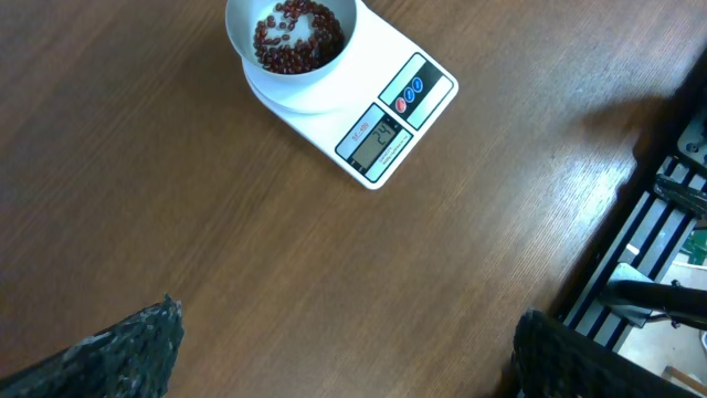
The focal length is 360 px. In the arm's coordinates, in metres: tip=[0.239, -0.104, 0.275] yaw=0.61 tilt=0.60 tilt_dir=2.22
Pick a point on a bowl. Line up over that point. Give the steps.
Bowl: at (239, 25)
Spot straight below the gripper: (360, 269)
Offset right in the image ≈ -0.115 m
Offset up in the image ≈ 0.229 m
Image right, in the arm's axes = (cos(yaw), sin(yaw)) = (cos(0.61), sin(0.61)) = (0.820, 0.573)
Image up, in the arm's axes = (-sin(yaw), cos(yaw)) = (-0.573, 0.820)
Move = offset right × image right + offset up × image up = -0.115 × (0.820, 0.573) + 0.229 × (-0.573, 0.820) = (-0.226, 0.122) m
New position = tip + move = (0.239, -0.104) + (-0.226, 0.122) = (0.013, 0.018) m
Distance to move = √((-0.226)² + 0.122²) = 0.257 m
Lined up before moving (within 0.02 m)? 0.257 ≥ 0.02, so no
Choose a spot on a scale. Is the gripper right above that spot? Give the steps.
Scale: at (365, 112)
Spot straight below the gripper: (360, 269)
Offset right in the image ≈ 0.004 m
Offset up in the image ≈ 0.163 m
Image right, in the arm's axes = (cos(yaw), sin(yaw)) = (cos(0.61), sin(0.61)) = (0.820, 0.573)
Image up, in the arm's axes = (-sin(yaw), cos(yaw)) = (-0.573, 0.820)
Move = offset right × image right + offset up × image up = 0.004 × (0.820, 0.573) + 0.163 × (-0.573, 0.820) = (-0.090, 0.136) m
New position = tip + move = (0.239, -0.104) + (-0.090, 0.136) = (0.149, 0.032) m
Distance to move = √((-0.090)² + 0.136²) = 0.163 m
Lined up (within 0.02 m)? 0.163 ≥ 0.02, so no
